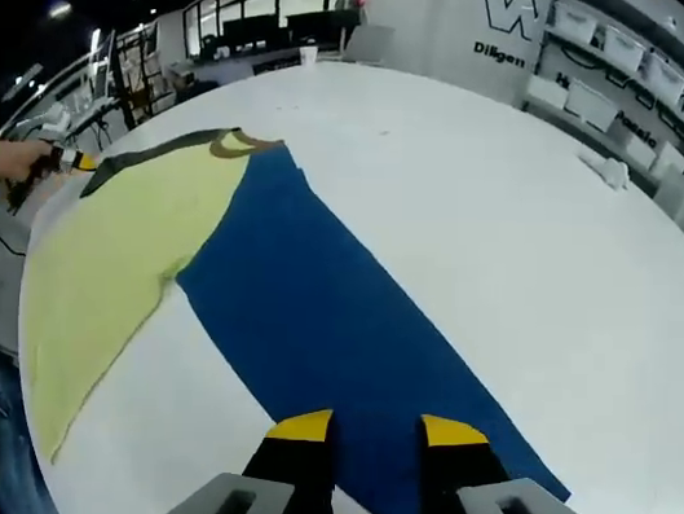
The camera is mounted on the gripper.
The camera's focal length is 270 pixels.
Seen from the camera, which is farther off, the blue sleeve at (330, 303) or the table at (524, 224)? Answer: the table
what depth is the point at (259, 71) at Answer: roughly 181.9 centimetres
ok so the point at (223, 168) and the point at (385, 421), which one is further away from the camera in this shot Answer: the point at (223, 168)
distance the blue sleeve at (330, 303) and the point at (250, 162) Answer: roughly 22.0 centimetres
